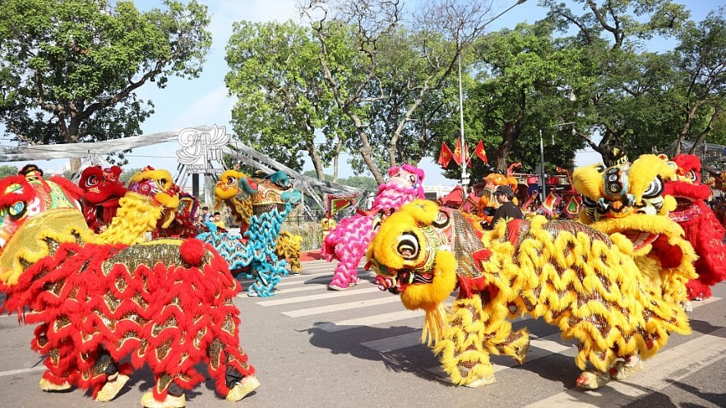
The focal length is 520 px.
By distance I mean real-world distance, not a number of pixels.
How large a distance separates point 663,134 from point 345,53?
18014mm

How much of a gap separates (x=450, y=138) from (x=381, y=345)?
26.1 metres

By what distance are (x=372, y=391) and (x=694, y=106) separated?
2701 centimetres

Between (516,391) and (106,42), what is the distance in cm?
2307

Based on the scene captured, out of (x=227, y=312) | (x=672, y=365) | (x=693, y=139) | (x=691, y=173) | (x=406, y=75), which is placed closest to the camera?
(x=227, y=312)

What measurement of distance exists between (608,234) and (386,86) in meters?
26.6

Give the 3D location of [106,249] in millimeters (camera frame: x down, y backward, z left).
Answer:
(359, -4059, 2017)

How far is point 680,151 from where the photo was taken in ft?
97.5

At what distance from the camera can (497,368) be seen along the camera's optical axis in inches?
185

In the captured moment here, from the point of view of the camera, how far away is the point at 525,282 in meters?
4.08

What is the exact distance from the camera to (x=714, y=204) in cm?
1742

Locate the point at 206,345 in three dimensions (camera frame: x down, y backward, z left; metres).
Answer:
(1.05, -3.80, 1.15)

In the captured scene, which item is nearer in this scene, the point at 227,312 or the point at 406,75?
the point at 227,312

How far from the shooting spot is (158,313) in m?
3.69

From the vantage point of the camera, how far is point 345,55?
90.1 ft

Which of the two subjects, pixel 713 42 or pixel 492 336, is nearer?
pixel 492 336

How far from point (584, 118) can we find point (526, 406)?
26.4m

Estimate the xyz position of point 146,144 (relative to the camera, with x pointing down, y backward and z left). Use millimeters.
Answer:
(-2437, -21109, 8841)

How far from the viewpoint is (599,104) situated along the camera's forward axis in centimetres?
2677

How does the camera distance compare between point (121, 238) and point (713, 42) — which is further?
point (713, 42)

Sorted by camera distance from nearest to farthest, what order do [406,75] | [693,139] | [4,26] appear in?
[4,26] → [406,75] → [693,139]

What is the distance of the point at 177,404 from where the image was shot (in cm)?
374

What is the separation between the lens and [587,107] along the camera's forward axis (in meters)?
27.1
